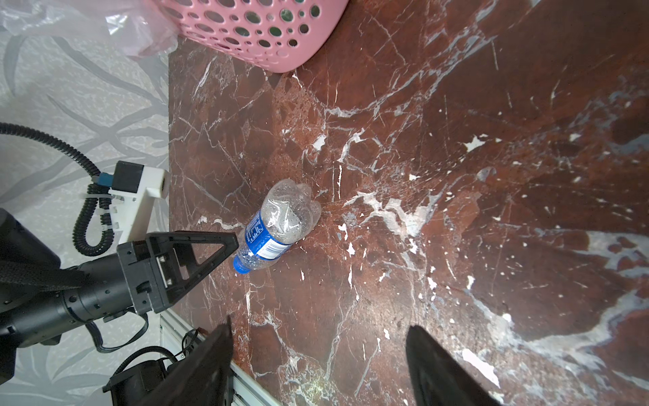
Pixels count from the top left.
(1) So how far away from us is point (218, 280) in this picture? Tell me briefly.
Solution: The camera is separated from point (218, 280) by 0.446 metres.
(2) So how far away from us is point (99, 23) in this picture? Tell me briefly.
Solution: The camera is separated from point (99, 23) by 0.162 metres.
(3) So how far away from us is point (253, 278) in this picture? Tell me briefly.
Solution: The camera is separated from point (253, 278) by 0.368 metres.
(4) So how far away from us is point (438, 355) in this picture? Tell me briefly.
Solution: The camera is separated from point (438, 355) by 0.073 metres.
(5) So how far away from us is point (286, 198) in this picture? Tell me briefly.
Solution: The camera is separated from point (286, 198) by 0.238 metres.
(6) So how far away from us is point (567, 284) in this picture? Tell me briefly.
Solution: The camera is separated from point (567, 284) by 0.143 metres.
